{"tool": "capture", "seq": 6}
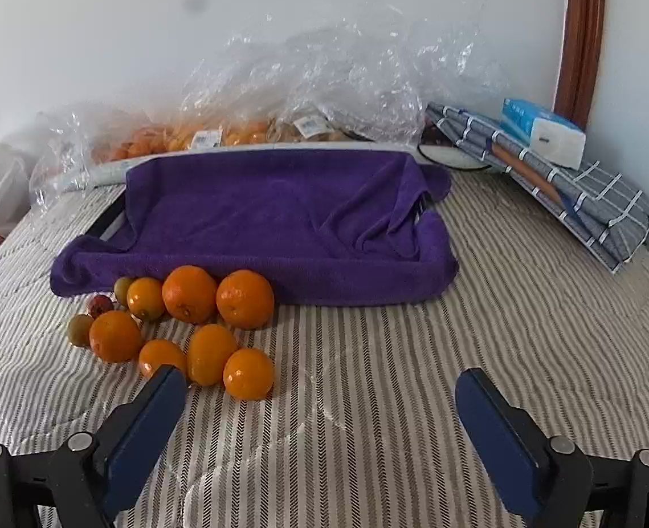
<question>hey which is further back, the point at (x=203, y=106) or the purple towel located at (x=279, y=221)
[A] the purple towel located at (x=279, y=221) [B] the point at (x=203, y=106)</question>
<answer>B</answer>
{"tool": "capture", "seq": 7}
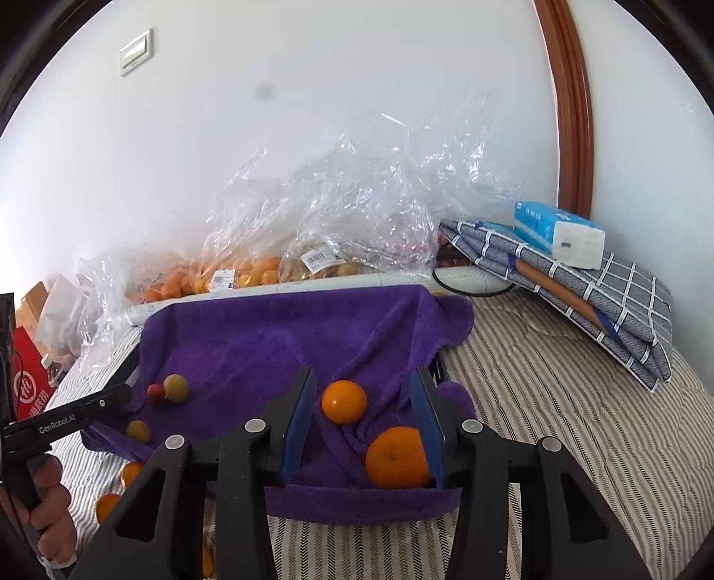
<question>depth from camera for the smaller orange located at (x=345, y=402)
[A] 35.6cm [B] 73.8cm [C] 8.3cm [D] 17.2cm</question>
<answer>D</answer>
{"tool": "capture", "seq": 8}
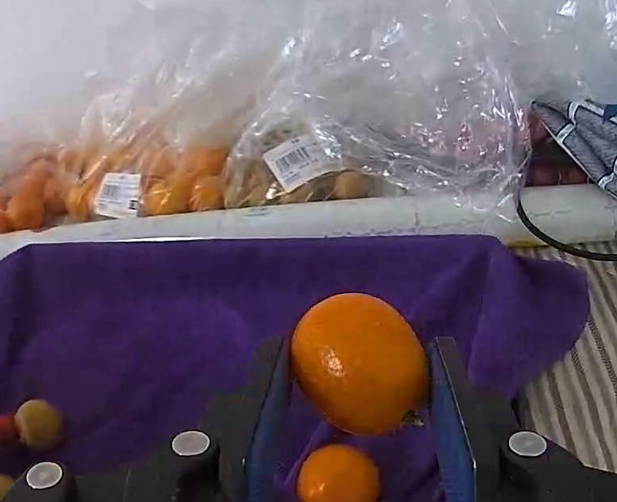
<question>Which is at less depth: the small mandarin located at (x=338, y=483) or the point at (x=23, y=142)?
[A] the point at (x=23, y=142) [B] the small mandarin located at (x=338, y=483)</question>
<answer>B</answer>
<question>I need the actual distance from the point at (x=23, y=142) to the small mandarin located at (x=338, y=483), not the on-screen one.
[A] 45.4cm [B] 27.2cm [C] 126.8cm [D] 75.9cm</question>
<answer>A</answer>
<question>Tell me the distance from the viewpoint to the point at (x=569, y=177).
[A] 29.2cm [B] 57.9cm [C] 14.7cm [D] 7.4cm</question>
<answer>A</answer>
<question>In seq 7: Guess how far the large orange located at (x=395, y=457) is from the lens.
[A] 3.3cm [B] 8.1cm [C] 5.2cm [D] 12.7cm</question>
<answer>D</answer>
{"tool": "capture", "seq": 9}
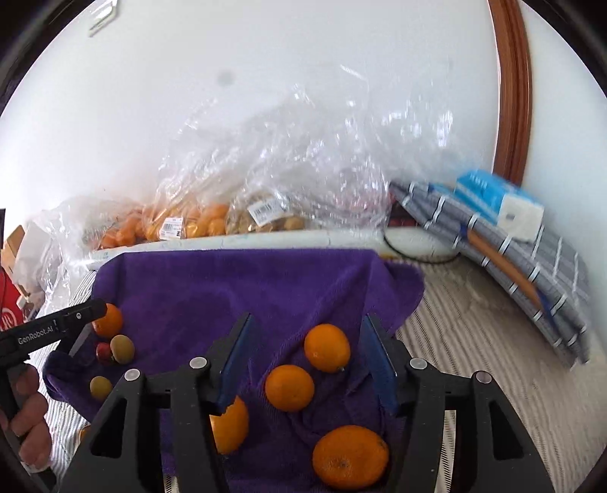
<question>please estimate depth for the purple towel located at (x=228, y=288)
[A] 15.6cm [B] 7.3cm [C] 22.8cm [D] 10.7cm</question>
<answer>C</answer>
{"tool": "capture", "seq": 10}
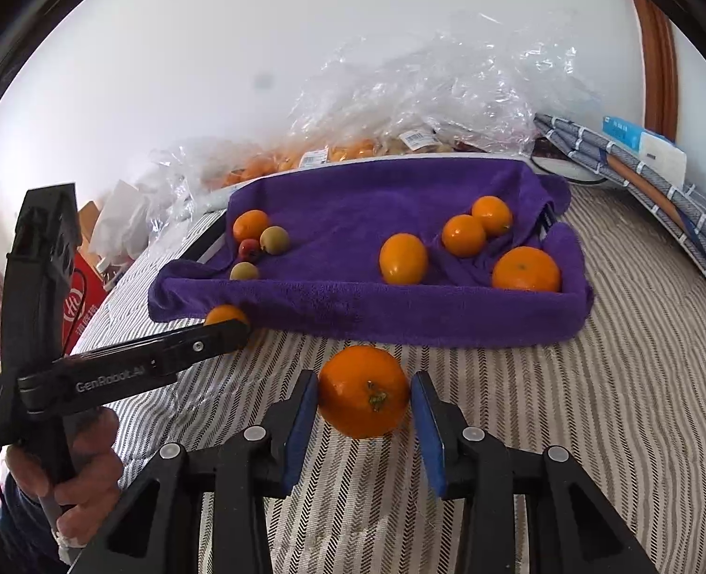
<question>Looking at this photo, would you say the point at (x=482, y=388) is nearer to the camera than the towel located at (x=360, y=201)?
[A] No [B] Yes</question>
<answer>B</answer>
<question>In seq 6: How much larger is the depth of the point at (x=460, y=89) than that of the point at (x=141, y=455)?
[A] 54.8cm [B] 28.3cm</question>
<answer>B</answer>
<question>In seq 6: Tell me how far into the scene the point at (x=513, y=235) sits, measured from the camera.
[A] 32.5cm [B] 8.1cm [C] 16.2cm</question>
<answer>A</answer>
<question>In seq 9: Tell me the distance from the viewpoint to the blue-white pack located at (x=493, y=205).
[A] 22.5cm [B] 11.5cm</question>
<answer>A</answer>
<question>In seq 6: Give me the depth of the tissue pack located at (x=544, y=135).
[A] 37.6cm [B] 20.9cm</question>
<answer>A</answer>
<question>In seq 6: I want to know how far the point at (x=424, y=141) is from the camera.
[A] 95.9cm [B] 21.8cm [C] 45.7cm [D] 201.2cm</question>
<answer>C</answer>
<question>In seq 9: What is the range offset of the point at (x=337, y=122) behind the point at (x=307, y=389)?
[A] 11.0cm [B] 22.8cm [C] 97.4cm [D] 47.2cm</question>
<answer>A</answer>
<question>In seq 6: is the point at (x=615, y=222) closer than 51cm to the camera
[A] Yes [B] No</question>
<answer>A</answer>
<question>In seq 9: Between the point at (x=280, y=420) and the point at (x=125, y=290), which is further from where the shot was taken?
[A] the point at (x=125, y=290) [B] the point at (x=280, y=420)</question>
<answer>A</answer>
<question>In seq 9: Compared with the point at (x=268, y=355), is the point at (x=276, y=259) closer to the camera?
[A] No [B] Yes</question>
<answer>A</answer>
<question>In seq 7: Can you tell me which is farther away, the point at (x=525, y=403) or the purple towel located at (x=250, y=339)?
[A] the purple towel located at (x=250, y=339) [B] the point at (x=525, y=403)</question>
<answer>A</answer>
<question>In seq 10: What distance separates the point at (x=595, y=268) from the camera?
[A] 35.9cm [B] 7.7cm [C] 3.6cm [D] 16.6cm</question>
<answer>D</answer>
